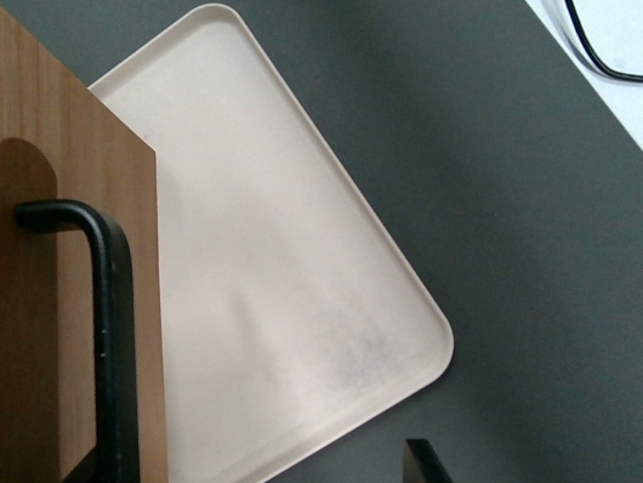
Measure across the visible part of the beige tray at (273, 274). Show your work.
Actual size: about 38.8 cm
Edges: (105, 75), (328, 443)
Size in pixels = sqrt((328 - 105)^2 + (443 - 75)^2) = 430 px
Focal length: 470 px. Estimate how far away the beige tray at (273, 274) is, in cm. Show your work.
Depth = focal length * actual size / size in pixels = 470 * 38.8 / 430 = 42.4 cm
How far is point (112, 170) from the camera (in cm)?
20.8
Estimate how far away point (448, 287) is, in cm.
36.5
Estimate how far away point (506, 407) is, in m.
0.348
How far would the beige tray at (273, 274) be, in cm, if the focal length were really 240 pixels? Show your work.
Depth = focal length * actual size / size in pixels = 240 * 38.8 / 430 = 21.7 cm
